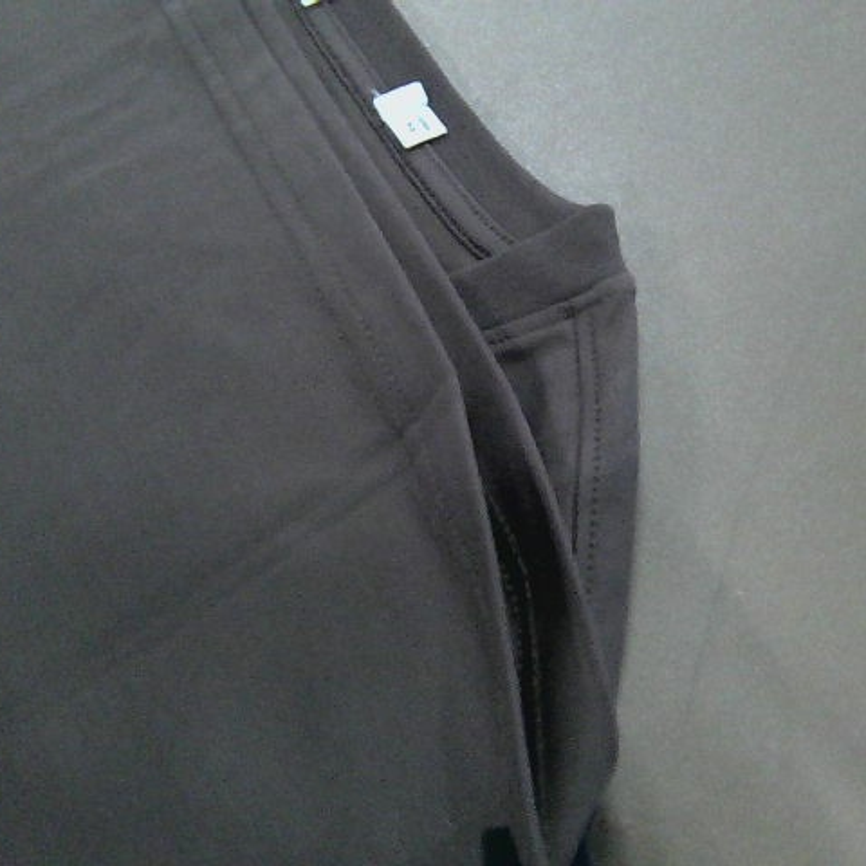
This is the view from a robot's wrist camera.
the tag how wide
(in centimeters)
approximately 1.3 centimeters
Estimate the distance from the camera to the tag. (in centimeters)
approximately 21.6 centimeters
